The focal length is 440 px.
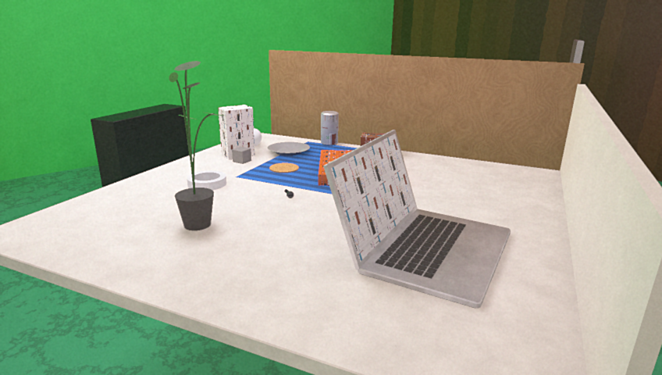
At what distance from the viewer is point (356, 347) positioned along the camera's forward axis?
642 mm

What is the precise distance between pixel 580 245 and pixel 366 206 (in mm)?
402

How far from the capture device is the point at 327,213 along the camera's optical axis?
1.089 meters

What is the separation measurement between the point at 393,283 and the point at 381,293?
0.037 meters

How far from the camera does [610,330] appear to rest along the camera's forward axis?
1.708 ft

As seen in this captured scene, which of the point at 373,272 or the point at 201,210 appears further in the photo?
the point at 201,210

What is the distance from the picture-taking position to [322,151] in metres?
1.480

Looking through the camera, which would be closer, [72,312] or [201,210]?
[201,210]

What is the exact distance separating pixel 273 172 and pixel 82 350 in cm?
100.5

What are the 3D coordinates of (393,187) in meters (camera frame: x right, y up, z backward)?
(0.142, 0.001, -1.004)

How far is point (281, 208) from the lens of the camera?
3.666ft

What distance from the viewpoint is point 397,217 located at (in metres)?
0.995

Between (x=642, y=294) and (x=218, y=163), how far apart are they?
124.3 cm

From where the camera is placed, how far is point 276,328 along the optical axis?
0.679 meters

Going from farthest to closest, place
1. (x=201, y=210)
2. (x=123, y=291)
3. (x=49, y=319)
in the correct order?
1. (x=49, y=319)
2. (x=201, y=210)
3. (x=123, y=291)

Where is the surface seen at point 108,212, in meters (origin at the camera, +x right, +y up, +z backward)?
(-0.540, -0.062, -1.075)

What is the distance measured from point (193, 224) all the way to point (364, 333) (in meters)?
0.494

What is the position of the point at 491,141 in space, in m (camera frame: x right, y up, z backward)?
(0.600, 0.174, -1.657)

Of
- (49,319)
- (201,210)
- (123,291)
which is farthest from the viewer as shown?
(49,319)

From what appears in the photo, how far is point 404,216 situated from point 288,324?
17.23 inches

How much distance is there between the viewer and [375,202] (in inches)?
36.10

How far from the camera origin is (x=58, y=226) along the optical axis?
99.9cm

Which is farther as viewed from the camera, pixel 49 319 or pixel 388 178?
pixel 49 319
